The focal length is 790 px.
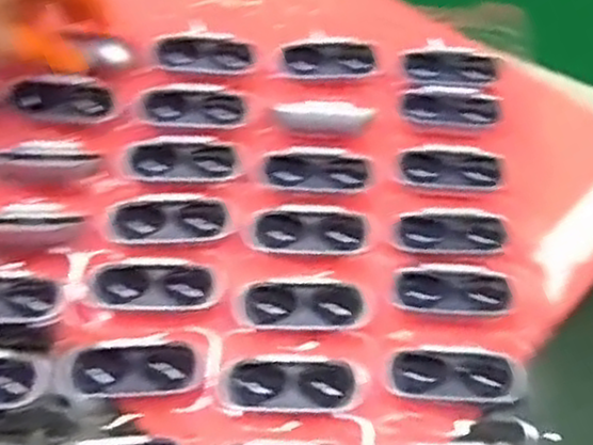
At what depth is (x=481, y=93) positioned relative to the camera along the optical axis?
434mm

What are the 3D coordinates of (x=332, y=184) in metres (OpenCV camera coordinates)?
(0.019, -0.020, 0.414)

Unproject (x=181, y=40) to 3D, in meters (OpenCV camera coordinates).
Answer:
(-0.063, -0.103, 0.461)

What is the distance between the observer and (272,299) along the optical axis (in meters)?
0.380

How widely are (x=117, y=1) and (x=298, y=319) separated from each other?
23.5cm

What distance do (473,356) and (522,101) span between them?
0.530ft

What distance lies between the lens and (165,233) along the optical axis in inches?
16.06

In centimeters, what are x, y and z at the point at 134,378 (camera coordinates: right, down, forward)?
(-6.9, 6.8, 37.1)

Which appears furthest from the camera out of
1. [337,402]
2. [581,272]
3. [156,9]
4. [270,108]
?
[156,9]

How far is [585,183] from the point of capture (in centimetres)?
41.9

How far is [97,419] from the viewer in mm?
371

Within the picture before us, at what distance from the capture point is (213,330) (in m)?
0.373

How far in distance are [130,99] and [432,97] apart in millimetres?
164

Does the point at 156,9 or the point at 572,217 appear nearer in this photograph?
the point at 572,217

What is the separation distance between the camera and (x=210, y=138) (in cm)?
42.9

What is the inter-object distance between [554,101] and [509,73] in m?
0.032

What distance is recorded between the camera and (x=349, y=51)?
455 millimetres

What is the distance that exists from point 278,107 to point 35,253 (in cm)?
13.8

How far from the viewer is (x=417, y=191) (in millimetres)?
405

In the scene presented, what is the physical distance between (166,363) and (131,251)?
0.059m

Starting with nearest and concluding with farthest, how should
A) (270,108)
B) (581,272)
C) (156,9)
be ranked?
(581,272) < (270,108) < (156,9)

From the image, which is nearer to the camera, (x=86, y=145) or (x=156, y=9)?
(x=86, y=145)

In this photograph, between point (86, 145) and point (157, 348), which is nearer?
point (157, 348)
